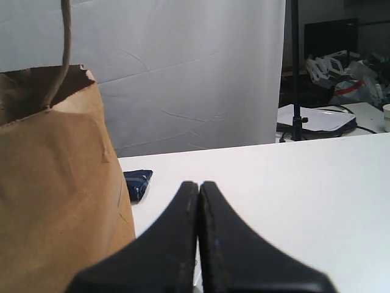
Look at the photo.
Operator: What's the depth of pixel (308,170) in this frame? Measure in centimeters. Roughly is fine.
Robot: Around 57 cm.
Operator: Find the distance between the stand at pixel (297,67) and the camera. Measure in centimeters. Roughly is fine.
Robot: Roughly 93 cm.
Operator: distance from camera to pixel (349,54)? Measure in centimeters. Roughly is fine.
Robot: I'd estimate 289 cm.
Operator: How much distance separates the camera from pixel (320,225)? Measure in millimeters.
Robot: Its depth is about 428 mm.
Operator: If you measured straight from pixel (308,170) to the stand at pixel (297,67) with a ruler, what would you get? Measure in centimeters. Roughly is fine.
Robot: Around 46 cm.
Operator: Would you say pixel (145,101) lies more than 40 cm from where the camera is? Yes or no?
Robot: yes
